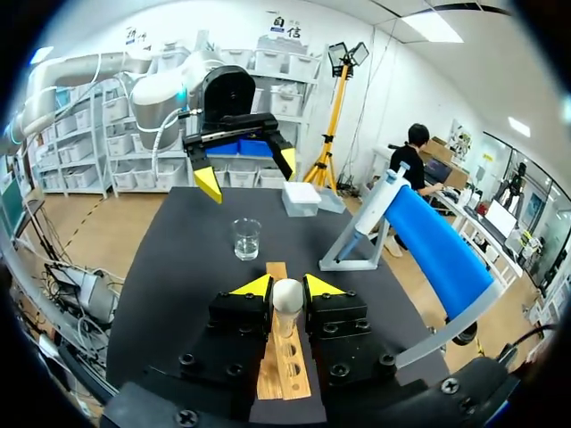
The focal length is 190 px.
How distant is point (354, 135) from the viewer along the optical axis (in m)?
2.42

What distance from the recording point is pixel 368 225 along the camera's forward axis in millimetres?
306

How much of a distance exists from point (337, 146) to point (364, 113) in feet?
2.11

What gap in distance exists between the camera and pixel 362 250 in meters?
0.52

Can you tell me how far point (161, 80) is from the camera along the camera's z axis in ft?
0.75

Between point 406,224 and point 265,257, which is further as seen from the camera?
point 265,257

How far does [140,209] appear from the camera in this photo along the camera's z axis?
5.112ft

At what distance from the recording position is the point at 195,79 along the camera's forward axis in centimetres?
23.0

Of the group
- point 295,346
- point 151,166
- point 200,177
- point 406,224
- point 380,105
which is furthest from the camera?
point 380,105

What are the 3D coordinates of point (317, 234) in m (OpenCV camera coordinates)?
(0.083, 0.078, 0.553)

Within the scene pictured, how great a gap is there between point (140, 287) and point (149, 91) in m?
0.40

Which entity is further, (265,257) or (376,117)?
(376,117)

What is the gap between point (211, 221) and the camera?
0.53 meters

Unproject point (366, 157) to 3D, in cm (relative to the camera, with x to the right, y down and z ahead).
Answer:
(118.1, -78.7, 264.6)

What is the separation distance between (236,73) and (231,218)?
1.447 ft

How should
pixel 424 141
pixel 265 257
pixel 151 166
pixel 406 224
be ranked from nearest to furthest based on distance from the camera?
pixel 406 224 → pixel 265 257 → pixel 424 141 → pixel 151 166

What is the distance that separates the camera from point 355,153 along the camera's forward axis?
2582 mm

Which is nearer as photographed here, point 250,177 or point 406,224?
point 406,224

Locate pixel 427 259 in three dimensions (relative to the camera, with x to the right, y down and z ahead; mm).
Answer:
(189, 70, 199)

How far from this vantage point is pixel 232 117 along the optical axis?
0.752ft

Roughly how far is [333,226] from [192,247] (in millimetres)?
429

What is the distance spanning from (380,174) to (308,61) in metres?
1.87

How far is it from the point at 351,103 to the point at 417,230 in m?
2.48
